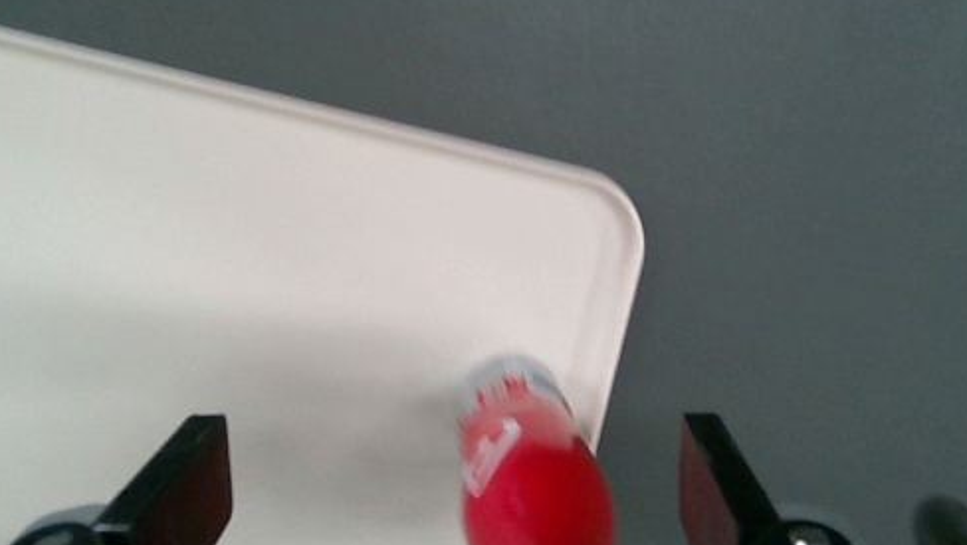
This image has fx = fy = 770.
### Shift the hand to face the tray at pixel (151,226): how much over and up or down?
14 cm left, 0 cm up.

### Shift the hand to face the bottle: how much over and up or down?
2 cm right, 5 cm down.

### What's the along-axis gap between the gripper tips and the tray?
About 18 cm.

### How far away along the pointing direction is the bottle from the gripper fingertips?
About 7 cm.

